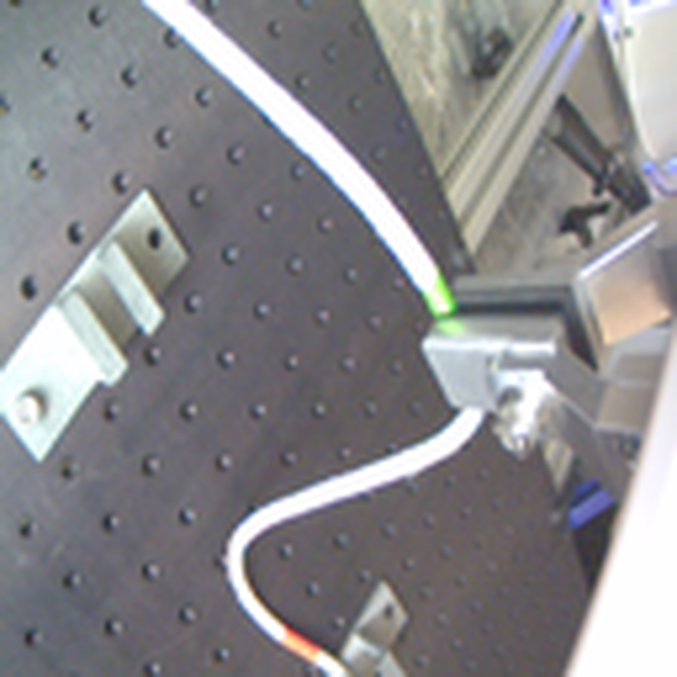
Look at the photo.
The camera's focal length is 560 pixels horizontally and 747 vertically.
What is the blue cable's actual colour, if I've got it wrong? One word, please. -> White
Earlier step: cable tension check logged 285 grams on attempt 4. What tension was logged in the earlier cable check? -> The earlier check logged a tension of 285 grams.
When you look at this picture and think about how far things are from the camera, which would you say is nearer, the empty fixture near column 81, row 330 or point column 245, row 600? Return JSON. -> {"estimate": "empty fixture near column 81, row 330"}
What is the depth value of point column 298, row 44 in m? Return JSON. -> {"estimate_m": 0.270}
Which has the lower depth value, point column 161, row 60 or point column 76, row 314? Return JSON. -> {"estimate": "point column 76, row 314"}
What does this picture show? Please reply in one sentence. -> A metal gripper is holding a white cable with coloured bands over a dark board full of holes, with metal brackets fixed to the board.
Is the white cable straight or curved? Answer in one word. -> Curved
